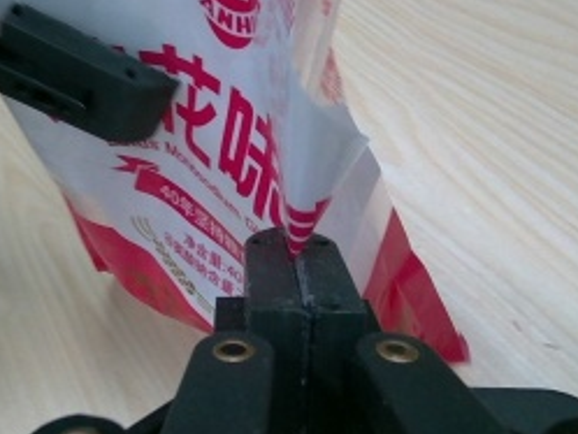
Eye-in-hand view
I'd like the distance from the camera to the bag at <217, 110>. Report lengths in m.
From the lens, the bag at <217, 110> is about 0.124 m away.
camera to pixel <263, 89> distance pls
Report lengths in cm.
The camera sees pixel <263, 89> at a depth of 9.5 cm.
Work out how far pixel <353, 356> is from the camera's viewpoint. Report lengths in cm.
The z-distance from the camera to pixel <353, 356> is 7.5 cm.
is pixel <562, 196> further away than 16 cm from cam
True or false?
True.
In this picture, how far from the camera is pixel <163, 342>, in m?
Relative to the camera, pixel <163, 342> sits at a depth of 0.223 m.
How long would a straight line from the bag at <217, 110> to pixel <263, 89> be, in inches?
The bag at <217, 110> and pixel <263, 89> are 1.3 in apart.
